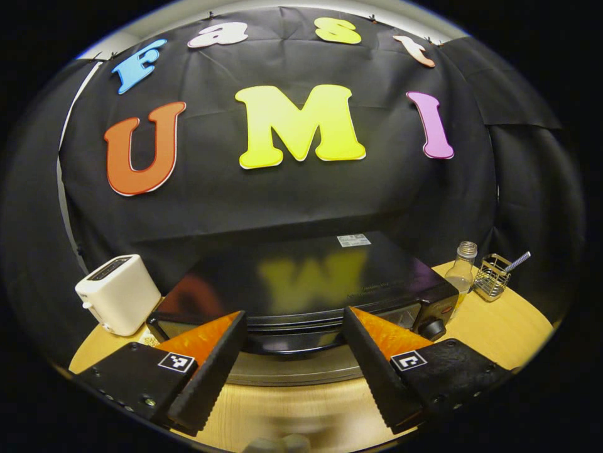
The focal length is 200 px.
Quick one: how much further out is point <369, 216> than point <174, 214>? Answer in a sentence.
Subtracting the depth of point <174, 214> from that of point <369, 216> gives 8.0 cm.

need distance point <157, 162> to point <174, 214>
Tell me briefly.
The distance from point <157, 162> to point <174, 214> is 17.2 cm.

distance from camera to point <369, 186>? Tell me briefly.
The camera depth at point <369, 186> is 50.5 cm.

Find the depth of point <135, 225>. Tell me briefly.
The depth of point <135, 225> is 42.0 cm.

Let me know the depth of point <260, 80>. Answer in a sentence.
In this image, the depth of point <260, 80> is roughly 40.4 cm.

